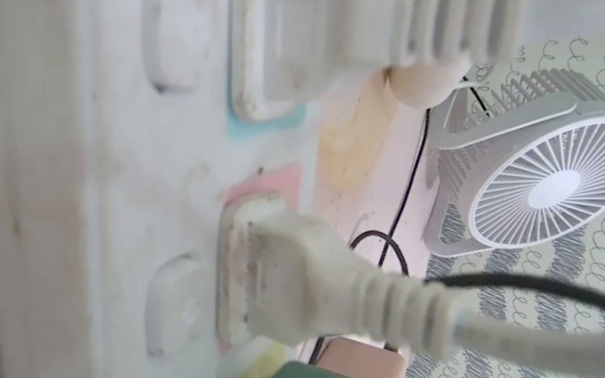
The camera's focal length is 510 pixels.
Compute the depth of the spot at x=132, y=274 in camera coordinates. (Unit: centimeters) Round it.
I'd estimate 7 centimeters.
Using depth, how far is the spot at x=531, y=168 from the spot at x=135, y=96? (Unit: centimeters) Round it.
Close to 41 centimeters.
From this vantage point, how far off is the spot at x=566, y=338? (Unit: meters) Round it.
I'd estimate 0.08 meters.
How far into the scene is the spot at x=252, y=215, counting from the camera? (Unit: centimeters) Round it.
It's about 9 centimeters away.
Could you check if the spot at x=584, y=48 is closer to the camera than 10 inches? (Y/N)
N
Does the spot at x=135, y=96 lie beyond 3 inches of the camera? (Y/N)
N
